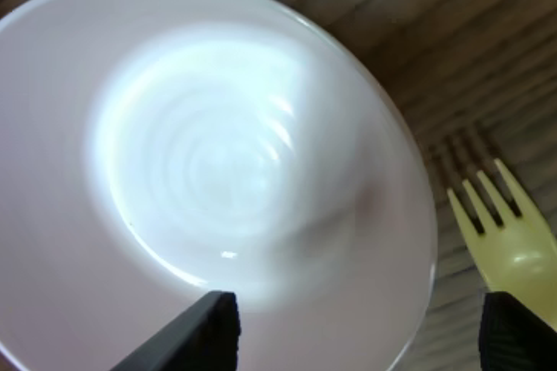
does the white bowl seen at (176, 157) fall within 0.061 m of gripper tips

no

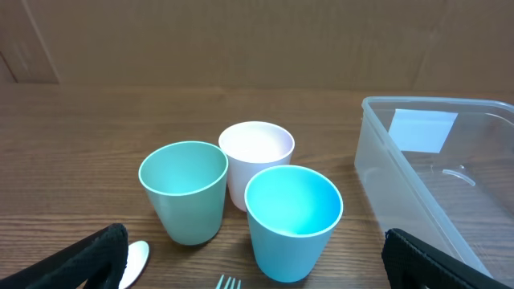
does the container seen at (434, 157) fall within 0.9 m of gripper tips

yes

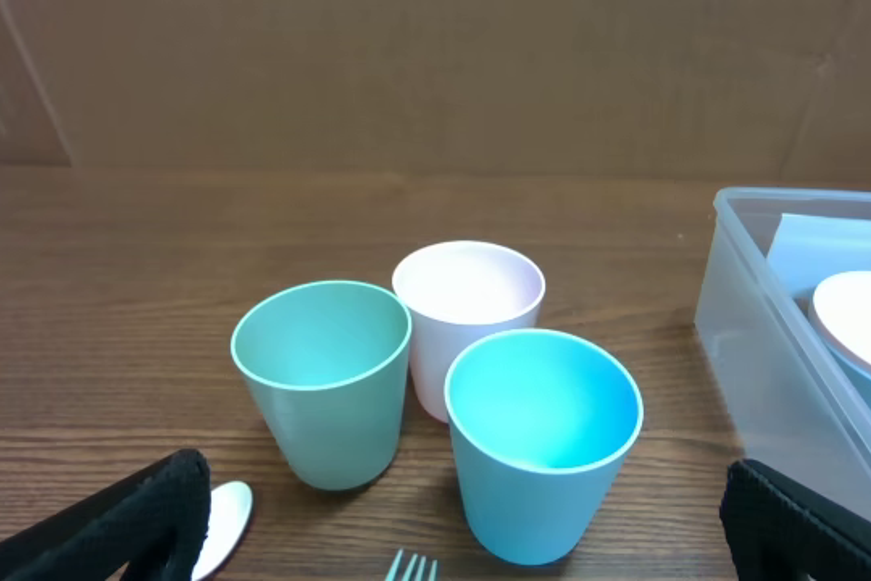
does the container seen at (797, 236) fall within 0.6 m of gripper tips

yes

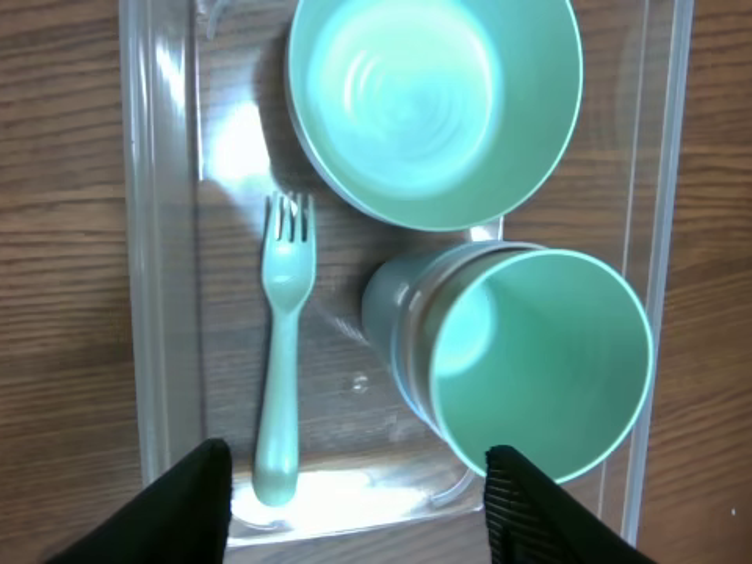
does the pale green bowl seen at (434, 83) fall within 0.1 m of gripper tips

no

